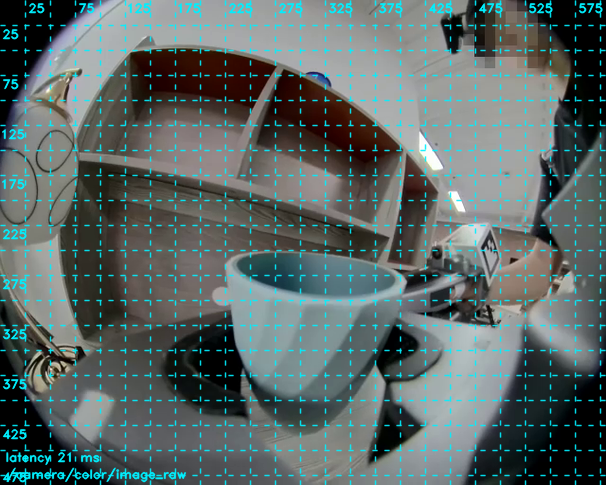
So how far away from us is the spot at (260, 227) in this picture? roughly 11.1in
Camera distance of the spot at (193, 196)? roughly 8.6in
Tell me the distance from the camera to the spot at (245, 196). roughly 7.7in
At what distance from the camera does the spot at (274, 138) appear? roughly 10.7in
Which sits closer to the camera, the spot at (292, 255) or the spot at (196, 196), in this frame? the spot at (292, 255)
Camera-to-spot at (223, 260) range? roughly 10.9in
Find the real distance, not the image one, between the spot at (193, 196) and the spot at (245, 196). roughly 4.8in
